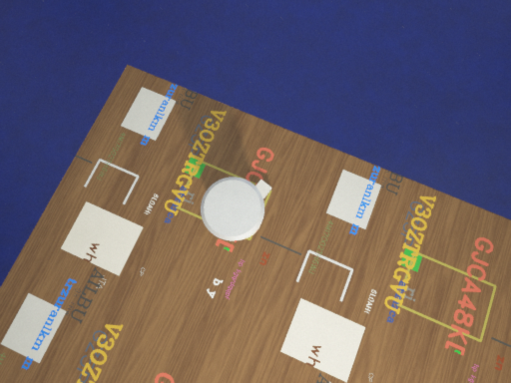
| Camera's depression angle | 80° |
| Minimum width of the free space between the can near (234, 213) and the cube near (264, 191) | 0.3 in |
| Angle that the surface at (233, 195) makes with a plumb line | 90° |
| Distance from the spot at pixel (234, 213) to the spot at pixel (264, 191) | 4.6 in |
